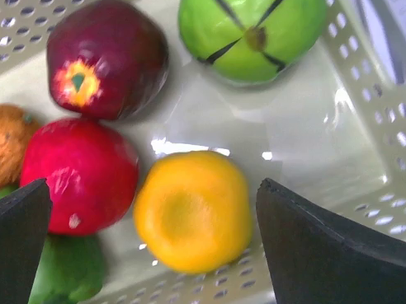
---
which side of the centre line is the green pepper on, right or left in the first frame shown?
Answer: left
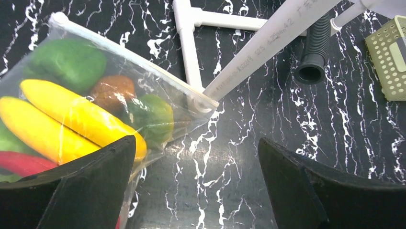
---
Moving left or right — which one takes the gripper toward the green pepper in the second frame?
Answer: left
